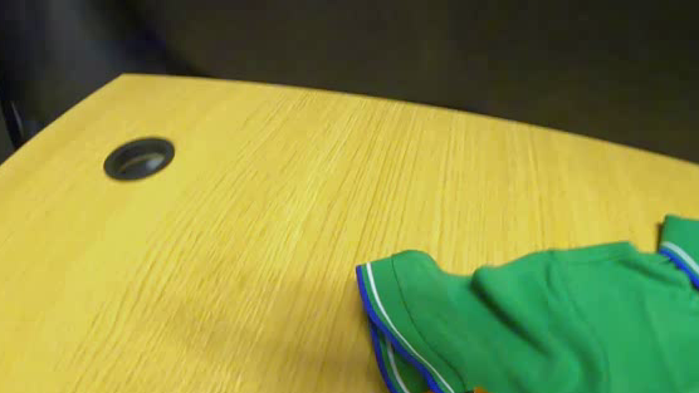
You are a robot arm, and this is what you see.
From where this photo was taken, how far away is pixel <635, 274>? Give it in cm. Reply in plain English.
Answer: Pixel <635, 274> lies at roughly 16.8 cm from the camera.
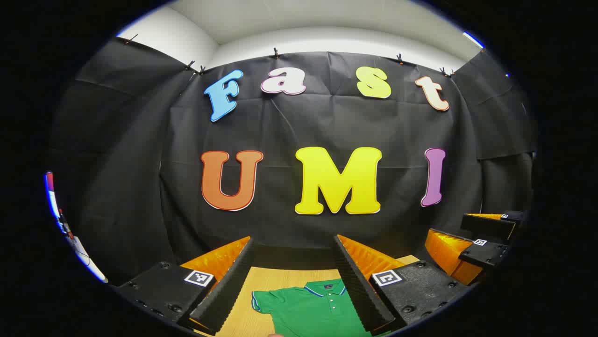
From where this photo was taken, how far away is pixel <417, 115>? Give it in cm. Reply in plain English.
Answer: Pixel <417, 115> lies at roughly 48.5 cm from the camera.
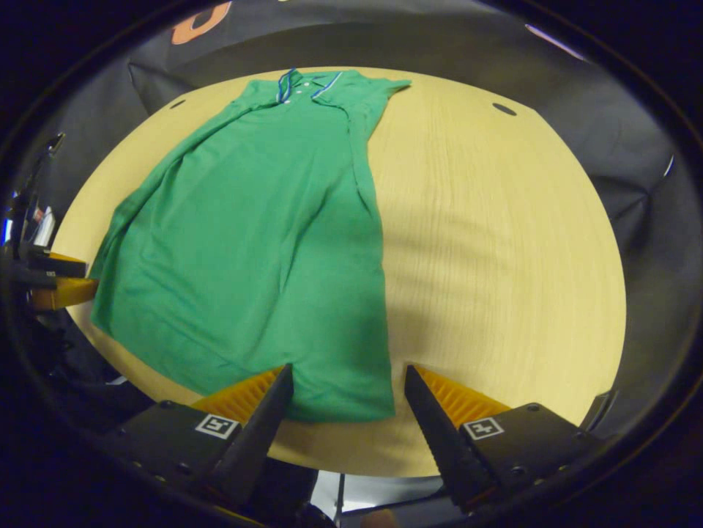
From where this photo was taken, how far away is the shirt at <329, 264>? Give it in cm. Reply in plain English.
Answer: The shirt at <329, 264> lies at roughly 16.6 cm from the camera.
